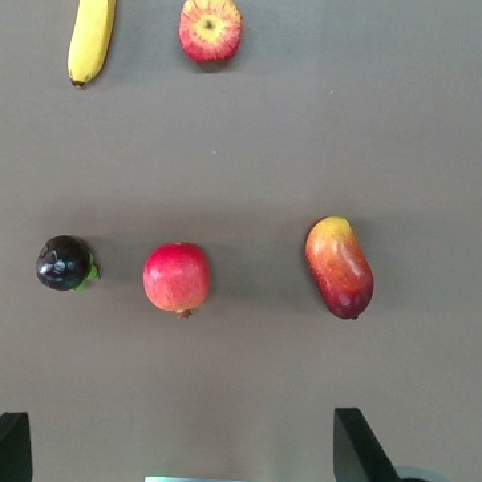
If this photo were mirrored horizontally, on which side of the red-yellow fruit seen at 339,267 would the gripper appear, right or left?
right
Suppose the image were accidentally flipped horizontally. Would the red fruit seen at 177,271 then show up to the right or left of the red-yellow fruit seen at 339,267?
right
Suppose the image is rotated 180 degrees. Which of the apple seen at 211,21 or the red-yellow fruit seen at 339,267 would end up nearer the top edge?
the red-yellow fruit
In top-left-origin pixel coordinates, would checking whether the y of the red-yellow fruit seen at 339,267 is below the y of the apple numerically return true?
no
